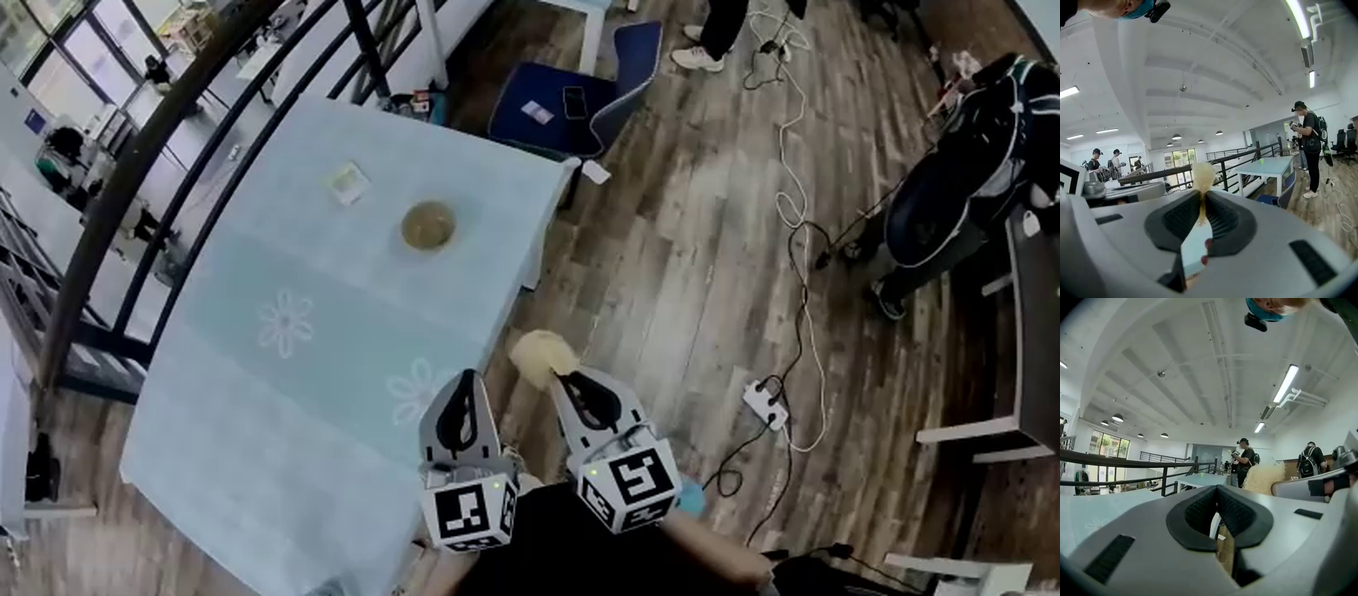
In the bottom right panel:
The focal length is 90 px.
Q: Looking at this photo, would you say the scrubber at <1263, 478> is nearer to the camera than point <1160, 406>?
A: yes
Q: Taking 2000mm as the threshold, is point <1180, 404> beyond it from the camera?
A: yes
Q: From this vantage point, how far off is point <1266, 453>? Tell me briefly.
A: Looking through the camera, point <1266, 453> is about 482.8cm away.
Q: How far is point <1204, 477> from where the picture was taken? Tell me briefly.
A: Measured from the camera, point <1204, 477> is 185.0cm away.
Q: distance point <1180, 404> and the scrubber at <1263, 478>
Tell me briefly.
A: As the crow flies, point <1180, 404> to the scrubber at <1263, 478> is 460.6cm.
